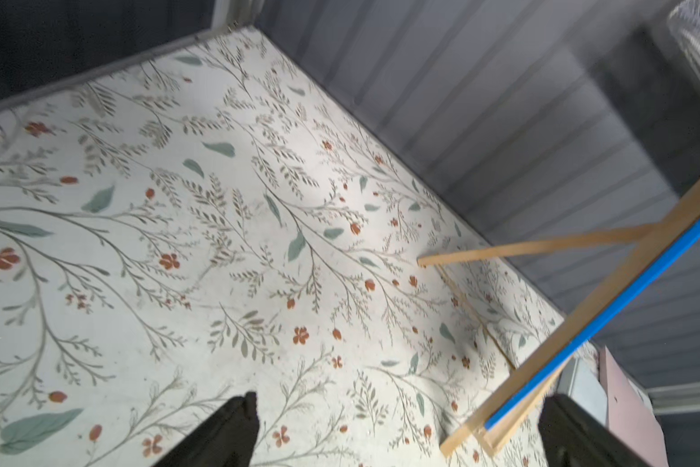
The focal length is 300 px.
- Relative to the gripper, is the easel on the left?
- No.
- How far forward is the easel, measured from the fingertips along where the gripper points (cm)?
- 10.1 cm.
